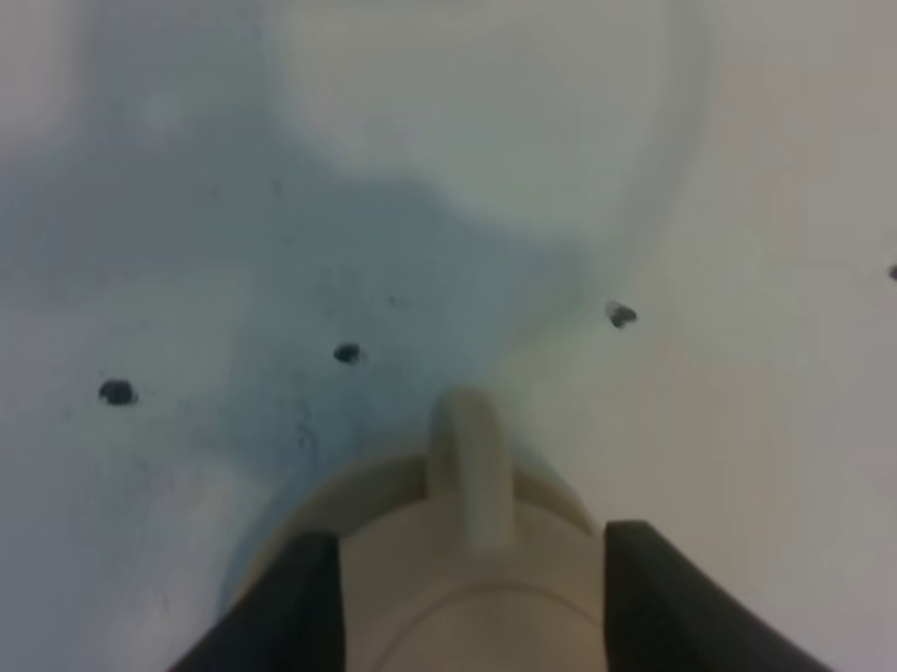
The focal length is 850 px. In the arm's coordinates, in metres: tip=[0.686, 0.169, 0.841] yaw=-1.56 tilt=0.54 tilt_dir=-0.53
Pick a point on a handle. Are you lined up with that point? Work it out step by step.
Handle: pixel (468, 458)
Spot straight below the gripper: (355, 482)
Gap right in the picture: about 0.017 m
Gap up in the picture: about 0.008 m
Picture right, in the arm's axes = (cos(yaw), sin(yaw)) = (cos(-1.56), sin(-1.56)) = (0.011, -1.000)
Picture up, in the arm's axes = (-sin(yaw), cos(yaw)) = (1.000, 0.011)
Move = gap right * picture right + gap up * picture up = 0.017 * (0.011, -1.000) + 0.008 * (1.000, 0.011) = (0.008, -0.017) m
New position = tip + move = (0.686, 0.169) + (0.008, -0.017) = (0.694, 0.152) m
Distance to move = sqrt(0.008^2 + (-0.017)^2) = 0.019 m
Lined up (within 0.02 m)? 0.019 < 0.02, so yes
